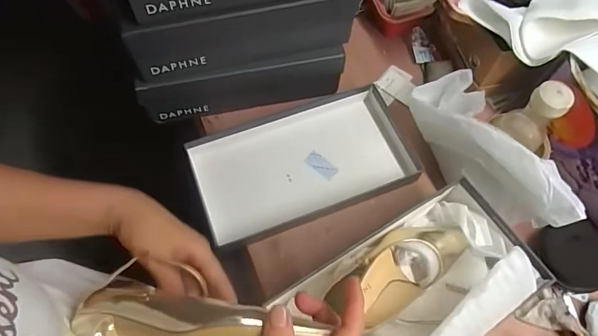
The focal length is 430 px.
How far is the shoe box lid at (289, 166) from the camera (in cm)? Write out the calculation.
Endpoints: (200, 201), (400, 134)
Physical span ≈ 30.7 cm
Span in the image = √((400 - 200)² + (201 - 134)²) = 211 px
Distance from the camera = focal length × physical span / span in the image = 430 × 30.7 / 211 = 62.6 cm
